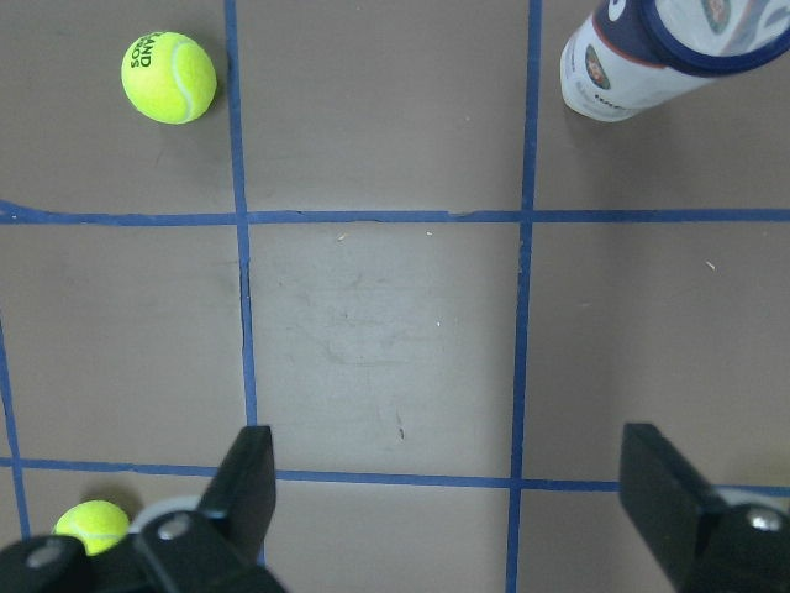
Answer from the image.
Seen from the wrist camera, the tennis ball bucket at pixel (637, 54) is offset from the fingertips by 0.094 metres to the right.
To face the tennis ball bucket head-on, the arm should shift in its camera frame up.
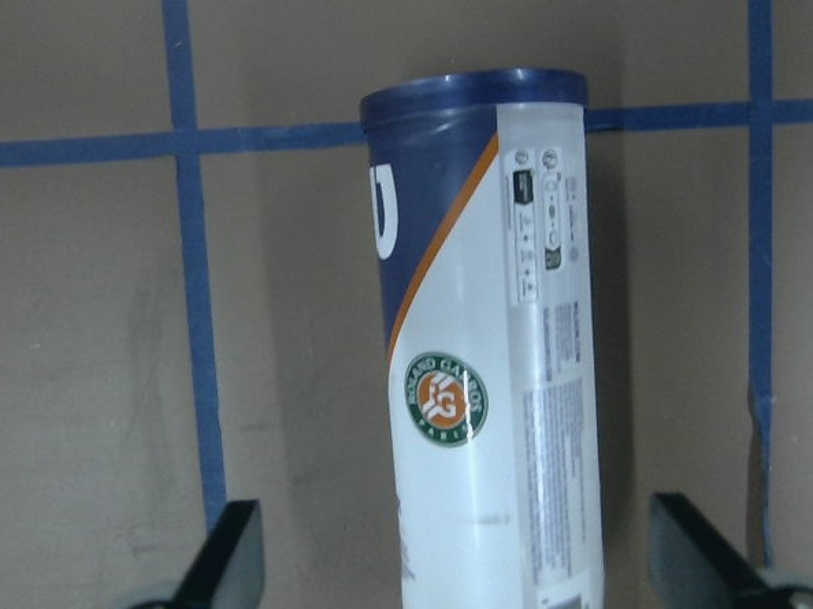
Seen from the wrist camera, the tennis ball bucket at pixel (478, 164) is offset from the fingertips by 0.010 metres to the right.
To face the tennis ball bucket head-on, the arm should shift in its camera frame up.
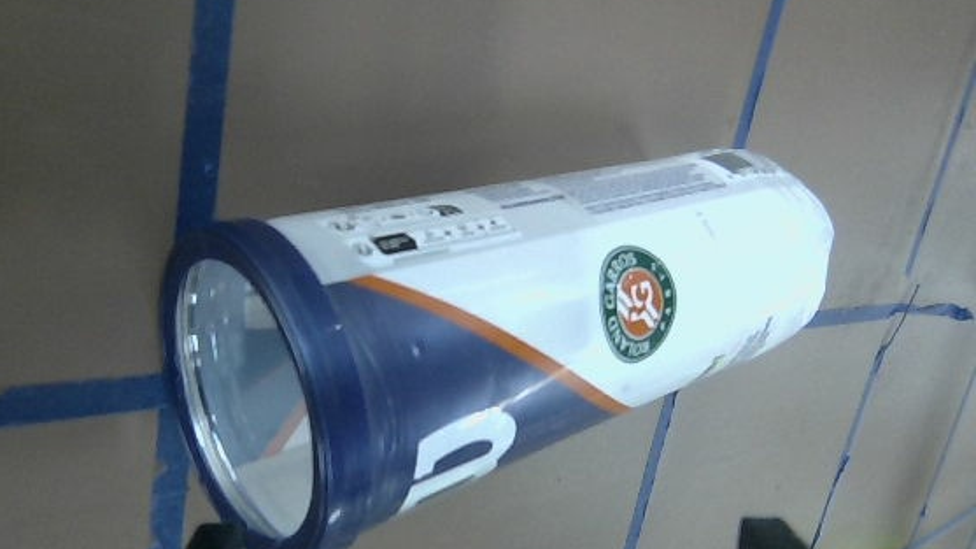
Seen from the wrist camera, the tennis ball bucket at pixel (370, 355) is offset from the fingertips by 0.023 metres to the left.
To face the tennis ball bucket head-on, the arm should shift in its camera frame up.
